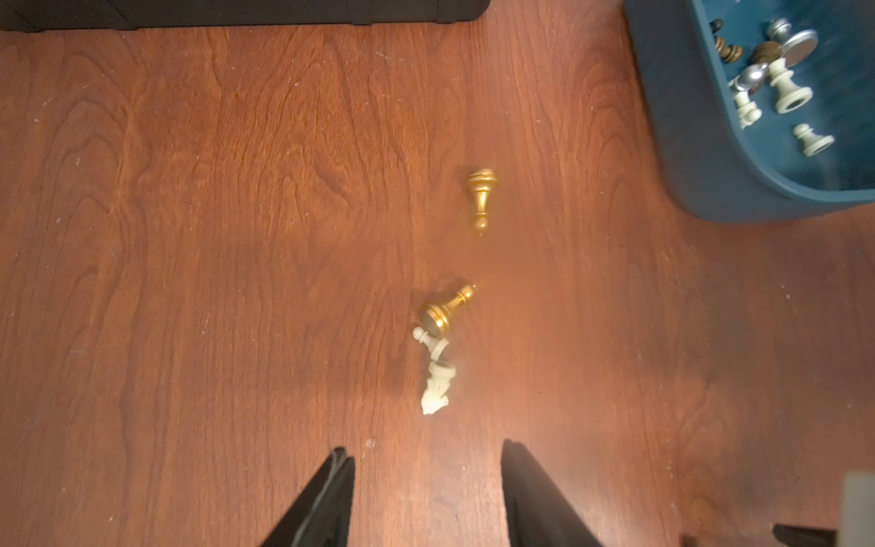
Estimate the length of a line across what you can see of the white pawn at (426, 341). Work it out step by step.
True size ≈ 2.5 cm
Edges: (412, 332), (442, 351)
Size in the image = sqrt((442 - 412)^2 + (351 - 332)^2) = 36 px
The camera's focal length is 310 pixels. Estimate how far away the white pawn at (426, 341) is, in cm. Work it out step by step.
Distance = focal length * true size / size in the image = 310 * 2.5 / 36 = 21.5 cm
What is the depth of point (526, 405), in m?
0.208
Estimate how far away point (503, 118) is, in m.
0.252
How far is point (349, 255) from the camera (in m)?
0.222
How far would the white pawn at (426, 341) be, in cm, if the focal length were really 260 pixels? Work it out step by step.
Distance = focal length * true size / size in the image = 260 * 2.5 / 36 = 18.1 cm
